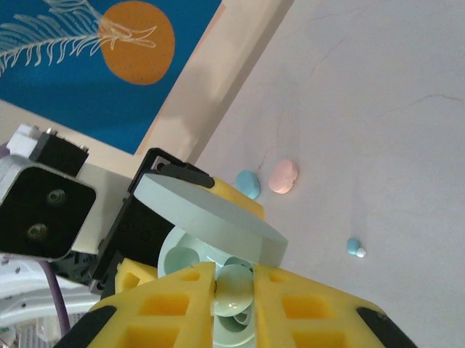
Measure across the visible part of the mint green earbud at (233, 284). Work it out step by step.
Real span ≈ 1.6 cm
Edges: (233, 264), (233, 315)
Span in pixels = 315 - 264 = 51 px
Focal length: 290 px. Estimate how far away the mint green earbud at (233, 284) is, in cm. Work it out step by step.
Distance = focal length · real span / span in pixels = 290 · 1.6 / 51 = 9.1 cm
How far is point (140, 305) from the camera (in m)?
0.064
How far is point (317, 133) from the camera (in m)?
0.495
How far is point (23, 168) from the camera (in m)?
0.121
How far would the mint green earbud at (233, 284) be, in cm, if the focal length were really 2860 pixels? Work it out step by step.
Distance = focal length · real span / span in pixels = 2860 · 1.6 / 51 = 89.7 cm
